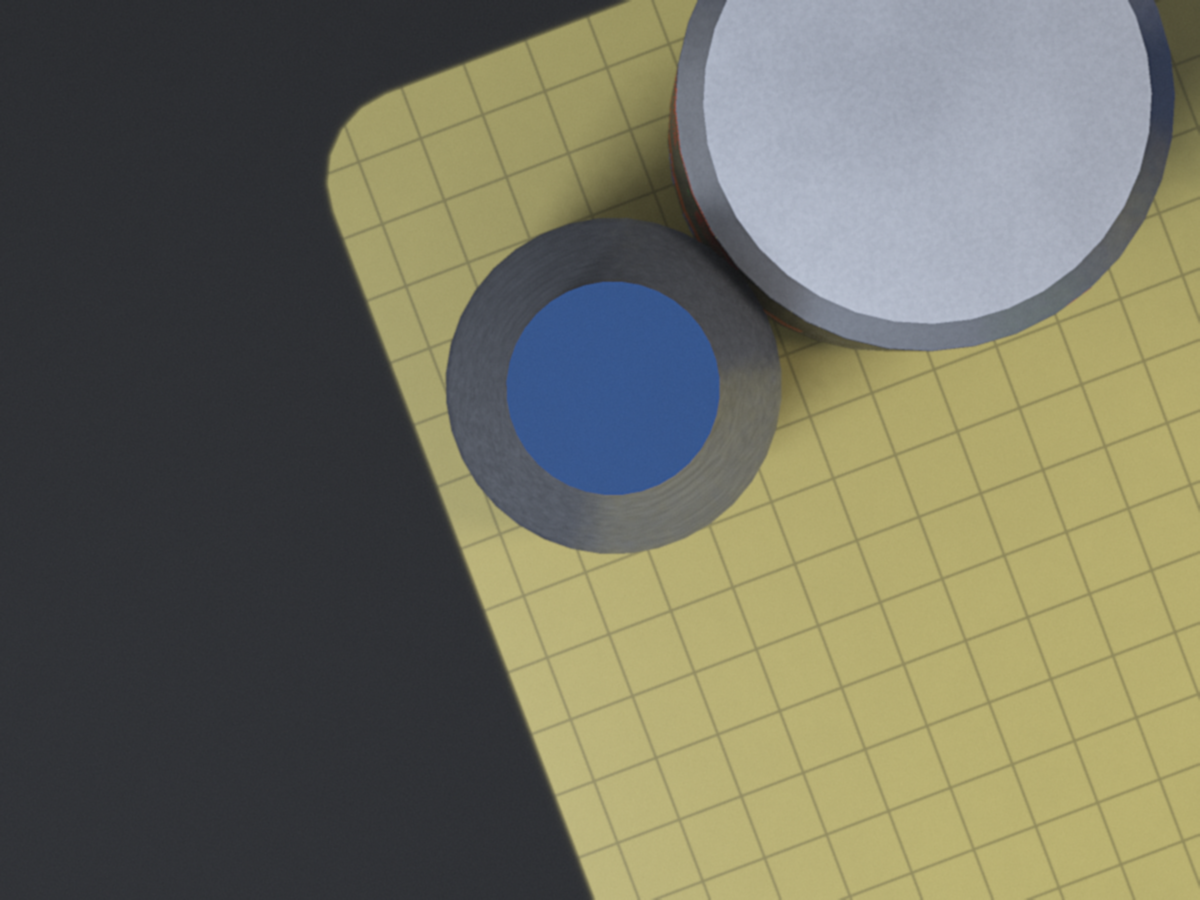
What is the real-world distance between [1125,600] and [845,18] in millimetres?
153

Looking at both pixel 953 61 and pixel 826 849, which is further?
pixel 826 849

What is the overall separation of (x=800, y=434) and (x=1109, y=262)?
118 mm

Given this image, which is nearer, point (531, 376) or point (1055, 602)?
point (531, 376)

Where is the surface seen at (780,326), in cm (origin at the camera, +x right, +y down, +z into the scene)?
(3.1, -2.1, 75.2)

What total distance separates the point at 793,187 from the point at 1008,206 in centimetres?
3.2

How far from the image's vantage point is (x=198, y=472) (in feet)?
5.166

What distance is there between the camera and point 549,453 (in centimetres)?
61.2

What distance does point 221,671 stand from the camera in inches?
62.05

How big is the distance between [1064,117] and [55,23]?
3.191 ft

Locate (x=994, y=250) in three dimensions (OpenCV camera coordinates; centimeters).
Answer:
(5.8, -2.9, 64.2)

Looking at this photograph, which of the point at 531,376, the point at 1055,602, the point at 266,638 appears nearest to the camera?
the point at 531,376

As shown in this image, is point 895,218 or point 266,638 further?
point 266,638

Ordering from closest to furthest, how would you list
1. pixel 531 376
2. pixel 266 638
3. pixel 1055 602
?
pixel 531 376, pixel 1055 602, pixel 266 638

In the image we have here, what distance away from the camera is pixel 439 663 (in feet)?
5.170

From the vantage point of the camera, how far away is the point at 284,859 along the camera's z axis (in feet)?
5.176

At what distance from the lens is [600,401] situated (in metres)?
0.611

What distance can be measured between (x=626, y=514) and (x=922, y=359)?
126 millimetres

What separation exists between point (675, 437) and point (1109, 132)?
0.276ft

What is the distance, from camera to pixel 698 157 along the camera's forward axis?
64.3 cm

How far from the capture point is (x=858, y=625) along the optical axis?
75.3 cm

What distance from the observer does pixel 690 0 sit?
75.1 centimetres

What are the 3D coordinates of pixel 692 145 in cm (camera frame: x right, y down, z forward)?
(1.4, -4.5, 64.4)
